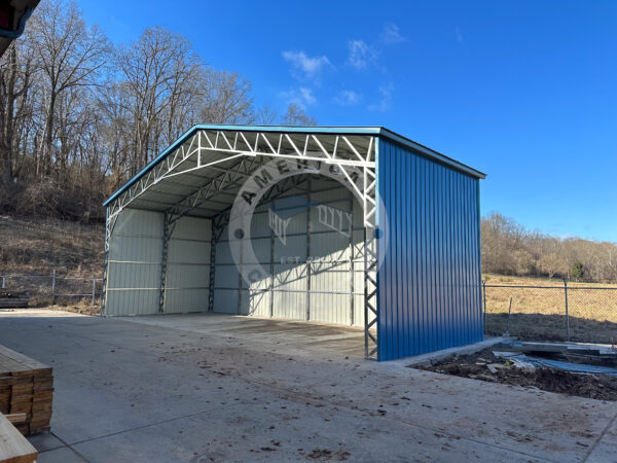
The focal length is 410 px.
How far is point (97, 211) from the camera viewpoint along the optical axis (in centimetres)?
3388

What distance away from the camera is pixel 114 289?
1848cm

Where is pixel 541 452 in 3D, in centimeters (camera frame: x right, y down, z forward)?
(238, 226, 420)

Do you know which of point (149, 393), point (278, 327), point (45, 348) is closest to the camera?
point (149, 393)

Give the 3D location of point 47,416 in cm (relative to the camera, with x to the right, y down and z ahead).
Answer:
(-275, 195, 433)

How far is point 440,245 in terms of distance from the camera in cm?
1131

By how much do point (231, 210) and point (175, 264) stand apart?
3967 millimetres

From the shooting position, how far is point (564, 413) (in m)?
5.61

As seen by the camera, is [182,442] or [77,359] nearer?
[182,442]

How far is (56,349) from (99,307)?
12.8 meters

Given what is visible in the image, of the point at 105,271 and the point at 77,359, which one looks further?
the point at 105,271

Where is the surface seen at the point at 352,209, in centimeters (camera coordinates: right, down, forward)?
(176, -89, 1655)

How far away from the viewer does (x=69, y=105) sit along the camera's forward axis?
32.6 m

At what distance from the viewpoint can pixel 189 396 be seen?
6016 millimetres

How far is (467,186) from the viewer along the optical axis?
12727mm

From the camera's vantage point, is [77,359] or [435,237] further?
[435,237]

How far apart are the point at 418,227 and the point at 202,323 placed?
9720 mm

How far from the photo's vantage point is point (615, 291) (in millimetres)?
25516

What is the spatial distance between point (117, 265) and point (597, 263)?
49.6 m

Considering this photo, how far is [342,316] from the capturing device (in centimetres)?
1634

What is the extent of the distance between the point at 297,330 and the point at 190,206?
8.88 meters

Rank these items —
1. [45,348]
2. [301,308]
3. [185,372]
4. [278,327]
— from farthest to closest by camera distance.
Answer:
[301,308] → [278,327] → [45,348] → [185,372]

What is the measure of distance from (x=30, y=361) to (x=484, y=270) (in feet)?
151
